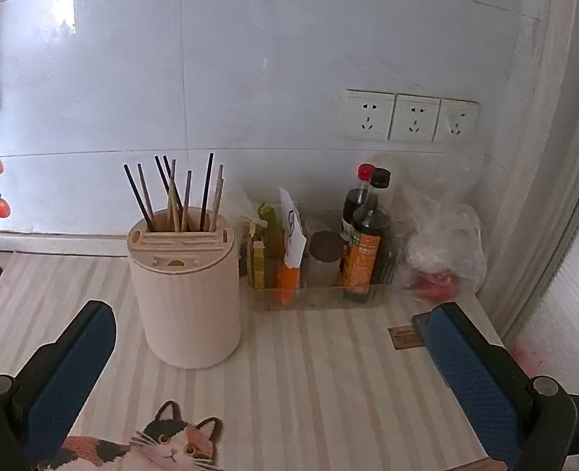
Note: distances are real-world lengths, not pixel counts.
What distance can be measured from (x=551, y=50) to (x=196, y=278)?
61.3cm

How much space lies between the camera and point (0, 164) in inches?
21.19

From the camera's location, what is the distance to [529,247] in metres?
0.594

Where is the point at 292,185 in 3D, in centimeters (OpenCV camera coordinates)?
(0.5, -8.5, 63.3)

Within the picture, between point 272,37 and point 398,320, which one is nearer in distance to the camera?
point 272,37

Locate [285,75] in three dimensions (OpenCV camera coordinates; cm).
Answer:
(-0.5, -23.4, 51.7)

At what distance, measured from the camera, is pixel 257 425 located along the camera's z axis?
0.447 m

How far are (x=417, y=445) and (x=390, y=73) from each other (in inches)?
21.27

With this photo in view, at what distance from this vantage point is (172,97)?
0.518m

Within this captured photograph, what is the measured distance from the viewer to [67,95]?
1.600ft

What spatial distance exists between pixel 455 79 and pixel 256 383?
564mm

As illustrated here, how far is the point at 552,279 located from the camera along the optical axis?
57.4 centimetres

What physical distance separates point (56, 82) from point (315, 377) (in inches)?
23.47

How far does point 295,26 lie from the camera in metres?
0.472

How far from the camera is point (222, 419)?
45.1cm

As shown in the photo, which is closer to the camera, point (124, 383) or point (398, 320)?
point (124, 383)

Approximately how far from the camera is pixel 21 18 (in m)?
0.392

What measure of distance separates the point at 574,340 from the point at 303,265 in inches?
20.09

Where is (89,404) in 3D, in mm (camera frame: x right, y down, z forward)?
(-270, 242, 431)

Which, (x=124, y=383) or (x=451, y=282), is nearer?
(x=124, y=383)

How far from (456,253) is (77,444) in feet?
2.023
